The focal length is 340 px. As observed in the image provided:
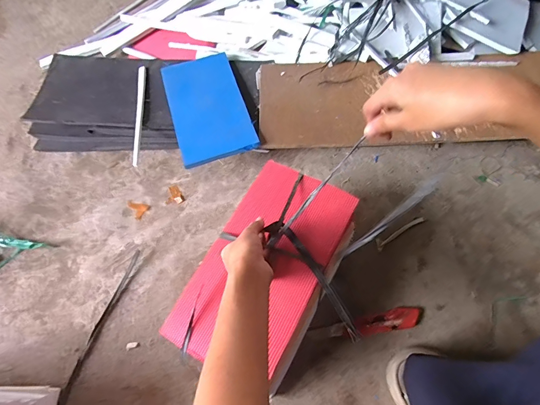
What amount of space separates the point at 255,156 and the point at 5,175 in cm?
54.0

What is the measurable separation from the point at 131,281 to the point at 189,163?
239 mm

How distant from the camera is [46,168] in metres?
0.758

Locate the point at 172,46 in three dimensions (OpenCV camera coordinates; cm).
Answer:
(-23.9, -38.2, 84.3)

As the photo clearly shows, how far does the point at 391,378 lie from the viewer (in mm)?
514

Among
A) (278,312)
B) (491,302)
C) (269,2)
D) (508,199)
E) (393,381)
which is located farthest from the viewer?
(269,2)

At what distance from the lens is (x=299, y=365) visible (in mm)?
546

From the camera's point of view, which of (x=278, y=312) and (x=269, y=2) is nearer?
(x=278, y=312)

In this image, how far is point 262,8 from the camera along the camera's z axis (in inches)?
31.68

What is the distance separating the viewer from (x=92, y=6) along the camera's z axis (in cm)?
100.7

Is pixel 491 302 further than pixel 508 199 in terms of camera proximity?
No

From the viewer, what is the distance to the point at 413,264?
23.84 inches

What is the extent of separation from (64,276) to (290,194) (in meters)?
0.459

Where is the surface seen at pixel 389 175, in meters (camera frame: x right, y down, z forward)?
(0.246, -0.057, 0.689)

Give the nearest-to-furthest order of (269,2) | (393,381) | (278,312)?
(278,312) → (393,381) → (269,2)

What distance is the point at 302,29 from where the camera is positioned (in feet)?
2.463

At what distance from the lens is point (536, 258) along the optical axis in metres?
0.596

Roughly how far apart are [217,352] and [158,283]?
0.400 metres

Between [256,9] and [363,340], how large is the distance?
757 millimetres

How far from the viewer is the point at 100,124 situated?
0.720 metres

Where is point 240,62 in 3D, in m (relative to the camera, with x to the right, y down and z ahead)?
(-0.068, -0.331, 0.806)

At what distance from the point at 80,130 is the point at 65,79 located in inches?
5.64
